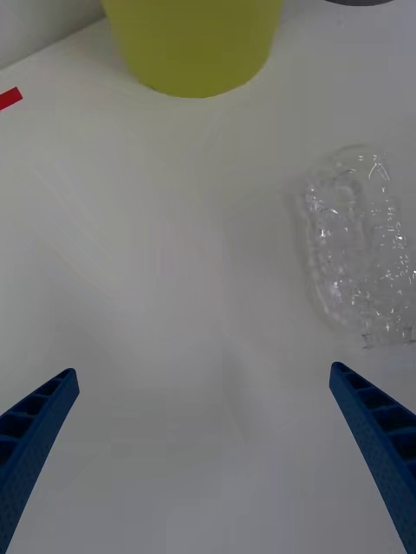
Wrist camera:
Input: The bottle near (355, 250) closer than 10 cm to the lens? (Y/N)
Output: N
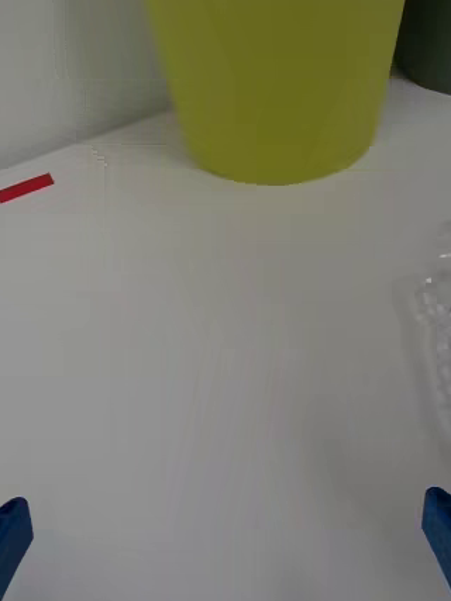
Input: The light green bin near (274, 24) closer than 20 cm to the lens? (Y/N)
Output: N
